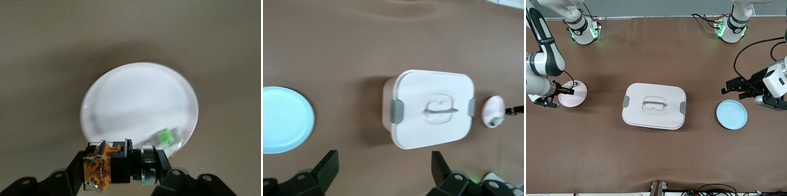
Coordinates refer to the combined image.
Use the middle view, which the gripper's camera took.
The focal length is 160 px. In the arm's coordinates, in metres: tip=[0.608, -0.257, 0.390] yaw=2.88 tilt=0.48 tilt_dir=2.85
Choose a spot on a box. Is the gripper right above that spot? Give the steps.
Box: at (432, 108)
Spot straight below the gripper: (335, 109)
Gap right in the image ~ 0.265 m
Gap up in the image ~ 0.001 m
Image right, in the arm's axes = (cos(yaw), sin(yaw)) = (cos(2.88), sin(2.88)) = (-0.966, 0.259)
Image up, in the arm's axes = (-sin(yaw), cos(yaw)) = (-0.259, -0.966)
Move = gap right * image right + gap up * image up = 0.265 * (-0.966, 0.259) + 0.001 * (-0.259, -0.966) = (-0.256, 0.068) m
Target = tip + move = (0.608, -0.257) + (-0.256, 0.068) = (0.352, -0.189) m
Distance to move = sqrt((-0.256)**2 + 0.068**2) = 0.265 m
Lined up (within 0.02 m)? 0.265 >= 0.02, so no
